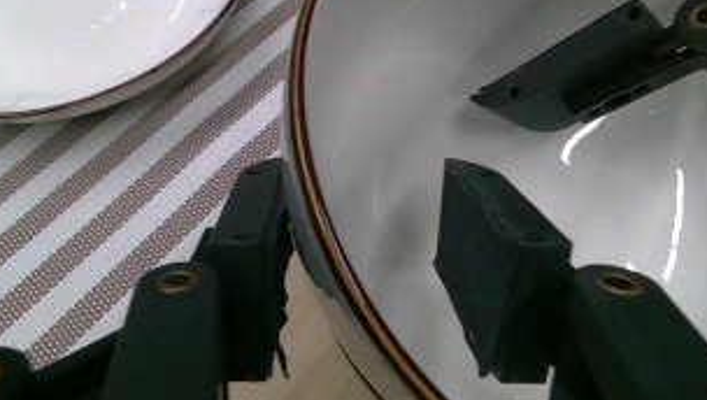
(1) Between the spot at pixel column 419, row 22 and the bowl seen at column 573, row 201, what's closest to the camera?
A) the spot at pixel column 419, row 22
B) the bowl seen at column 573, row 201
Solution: A) the spot at pixel column 419, row 22
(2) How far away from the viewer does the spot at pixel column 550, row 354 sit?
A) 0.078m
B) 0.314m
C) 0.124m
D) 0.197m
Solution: A) 0.078m
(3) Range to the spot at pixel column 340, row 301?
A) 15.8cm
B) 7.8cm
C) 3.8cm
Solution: B) 7.8cm
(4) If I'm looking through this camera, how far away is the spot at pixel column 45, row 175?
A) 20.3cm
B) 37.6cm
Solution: A) 20.3cm
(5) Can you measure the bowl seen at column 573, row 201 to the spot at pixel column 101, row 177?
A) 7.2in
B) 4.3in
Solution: A) 7.2in
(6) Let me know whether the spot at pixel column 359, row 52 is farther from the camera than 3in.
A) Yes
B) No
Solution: A) Yes
